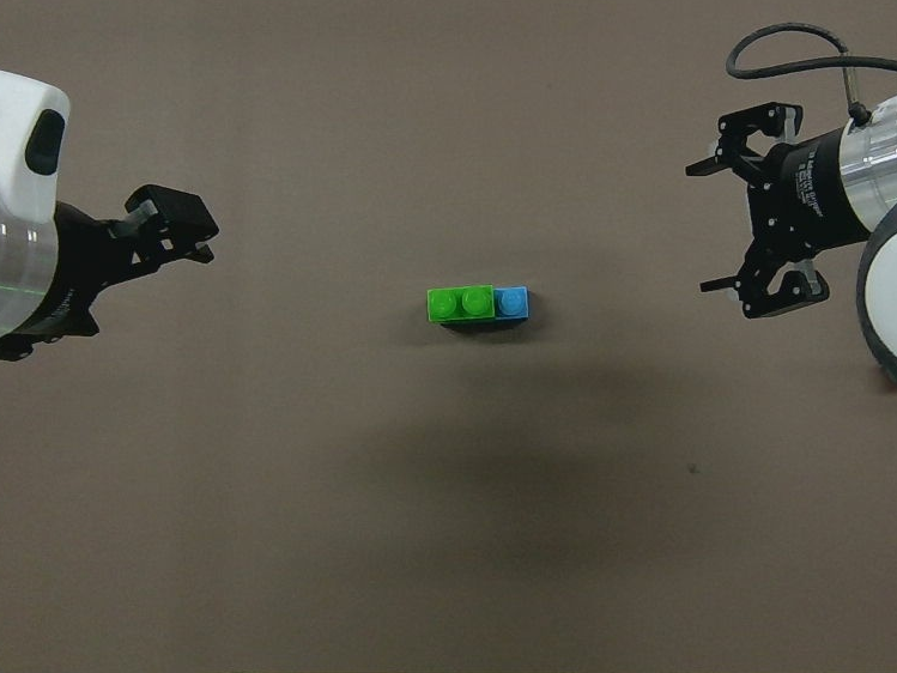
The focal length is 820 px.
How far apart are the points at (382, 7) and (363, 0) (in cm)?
2.4
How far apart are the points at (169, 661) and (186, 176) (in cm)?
48.5
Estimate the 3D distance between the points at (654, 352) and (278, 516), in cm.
41.7
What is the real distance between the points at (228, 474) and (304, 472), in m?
0.078
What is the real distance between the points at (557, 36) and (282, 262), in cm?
38.0
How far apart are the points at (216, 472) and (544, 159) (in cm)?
46.6
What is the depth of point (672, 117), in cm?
87.7
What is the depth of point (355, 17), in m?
0.894
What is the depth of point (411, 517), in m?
0.829
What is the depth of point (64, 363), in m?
0.844
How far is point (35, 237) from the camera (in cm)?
37.7
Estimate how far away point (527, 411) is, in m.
0.842
